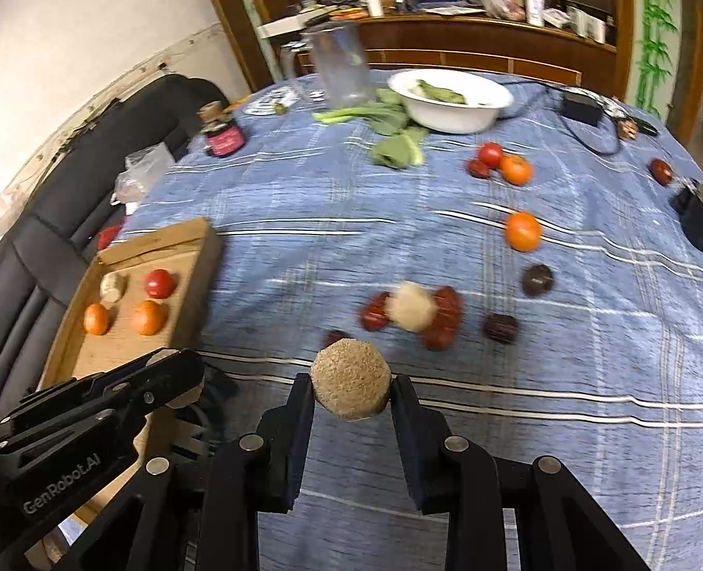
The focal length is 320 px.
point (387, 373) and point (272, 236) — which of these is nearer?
point (387, 373)

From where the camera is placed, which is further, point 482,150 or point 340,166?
point 340,166

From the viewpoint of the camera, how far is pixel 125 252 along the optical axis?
317 millimetres

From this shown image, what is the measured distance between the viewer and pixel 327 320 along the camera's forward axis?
0.760 ft

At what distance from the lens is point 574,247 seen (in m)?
0.22

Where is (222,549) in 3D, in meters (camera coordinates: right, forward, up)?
(-0.024, 0.040, -0.049)

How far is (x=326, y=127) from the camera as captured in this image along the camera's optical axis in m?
0.42

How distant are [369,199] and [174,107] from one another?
118.7cm

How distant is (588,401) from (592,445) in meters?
0.03

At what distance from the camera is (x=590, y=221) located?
223 millimetres

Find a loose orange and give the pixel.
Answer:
(524, 231)

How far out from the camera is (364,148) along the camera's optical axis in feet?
1.16

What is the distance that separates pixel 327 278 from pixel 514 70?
846mm

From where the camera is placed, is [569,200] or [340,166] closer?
[569,200]

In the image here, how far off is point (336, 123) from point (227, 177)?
0.575ft

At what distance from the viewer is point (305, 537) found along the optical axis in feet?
0.47

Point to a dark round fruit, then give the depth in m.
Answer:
[538,280], 0.198 m

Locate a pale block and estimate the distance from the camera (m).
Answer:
[411, 306], 0.193 m

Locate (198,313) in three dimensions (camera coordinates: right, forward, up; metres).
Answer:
(-0.134, 0.254, -0.023)

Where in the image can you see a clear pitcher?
(339, 67)

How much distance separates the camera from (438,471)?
0.07 m

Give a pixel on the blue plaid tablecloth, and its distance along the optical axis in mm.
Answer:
[560, 409], 157 mm

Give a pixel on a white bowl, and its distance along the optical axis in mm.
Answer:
(456, 120), 313 mm
